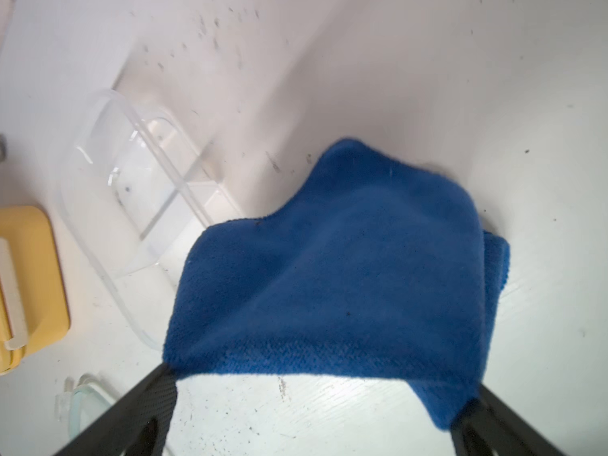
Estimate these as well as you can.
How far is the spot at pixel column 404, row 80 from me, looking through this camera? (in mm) 186 mm
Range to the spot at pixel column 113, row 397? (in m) 0.392 m
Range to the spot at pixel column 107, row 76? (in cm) 29.0 cm
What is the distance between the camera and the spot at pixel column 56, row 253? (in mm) 383 mm
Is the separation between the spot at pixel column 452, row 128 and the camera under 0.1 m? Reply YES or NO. NO
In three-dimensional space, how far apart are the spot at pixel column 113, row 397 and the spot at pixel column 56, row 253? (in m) 0.206 m
